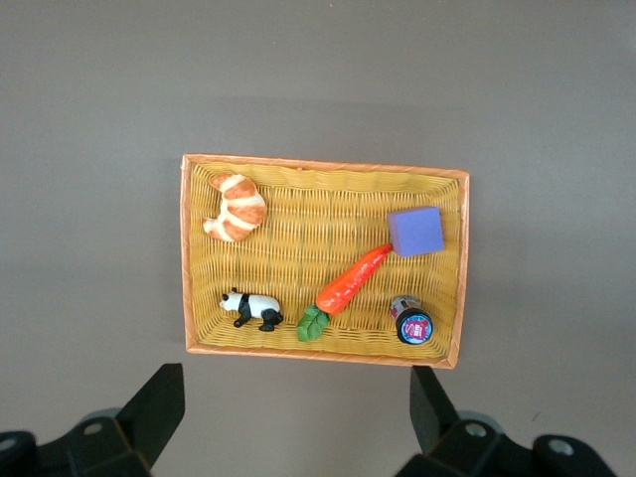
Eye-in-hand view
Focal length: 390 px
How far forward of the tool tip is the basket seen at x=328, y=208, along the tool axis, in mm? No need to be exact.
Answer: 432 mm
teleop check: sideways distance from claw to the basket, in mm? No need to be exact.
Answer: 21 mm to the right
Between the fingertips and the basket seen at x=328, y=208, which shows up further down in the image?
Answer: the fingertips
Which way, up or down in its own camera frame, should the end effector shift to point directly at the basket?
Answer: up
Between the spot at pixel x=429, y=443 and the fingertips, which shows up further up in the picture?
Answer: the fingertips
